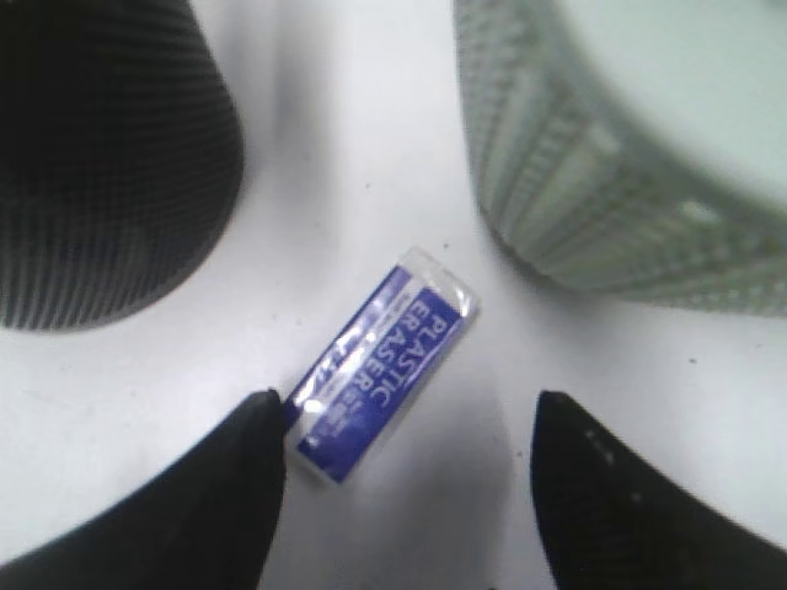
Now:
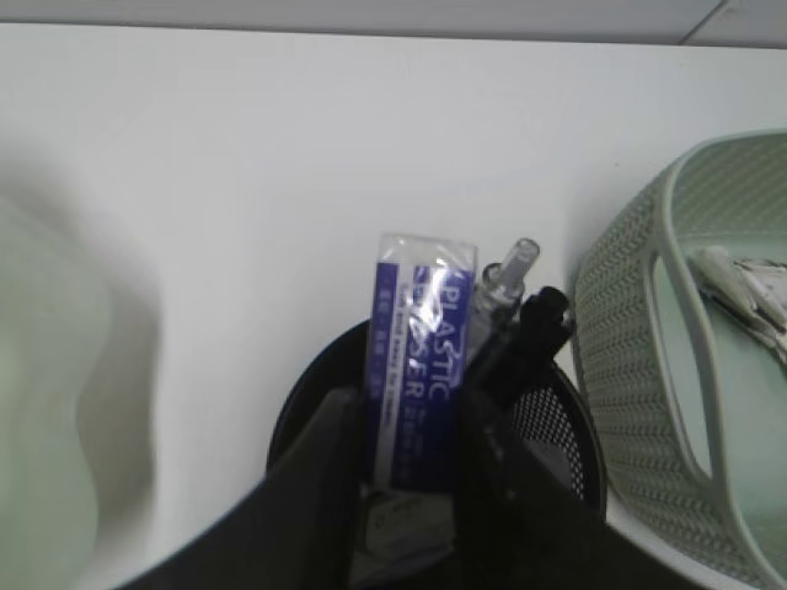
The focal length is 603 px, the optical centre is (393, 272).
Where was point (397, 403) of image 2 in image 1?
moved
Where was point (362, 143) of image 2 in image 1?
out of view
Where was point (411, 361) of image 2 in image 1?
moved
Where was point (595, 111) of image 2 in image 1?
out of view
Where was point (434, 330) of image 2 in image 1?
moved
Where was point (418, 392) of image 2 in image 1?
moved
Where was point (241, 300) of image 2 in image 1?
out of view
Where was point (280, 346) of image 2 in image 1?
out of view
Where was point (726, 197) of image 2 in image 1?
out of view
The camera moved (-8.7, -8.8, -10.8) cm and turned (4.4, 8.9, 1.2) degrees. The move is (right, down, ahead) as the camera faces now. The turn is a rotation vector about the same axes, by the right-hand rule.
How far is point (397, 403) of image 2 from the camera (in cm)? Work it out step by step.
In image 1: it moved, so can't triangulate
Estimated depth ≈ 11.2 cm
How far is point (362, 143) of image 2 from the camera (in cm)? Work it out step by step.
In image 1: out of view, so can't triangulate
Estimated depth ≈ 27.5 cm
